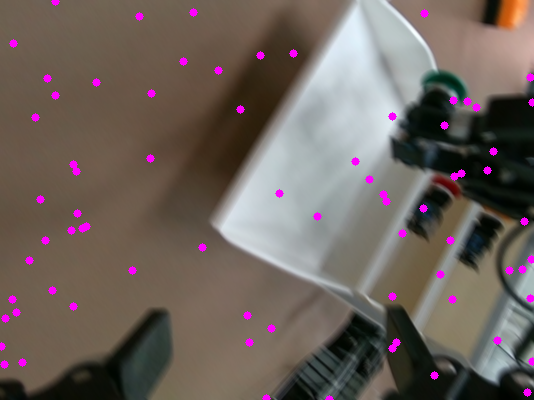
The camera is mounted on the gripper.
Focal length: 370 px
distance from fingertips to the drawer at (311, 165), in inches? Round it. 9
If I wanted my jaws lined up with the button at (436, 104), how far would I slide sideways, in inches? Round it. right 5
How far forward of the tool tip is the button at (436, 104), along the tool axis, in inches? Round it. 6
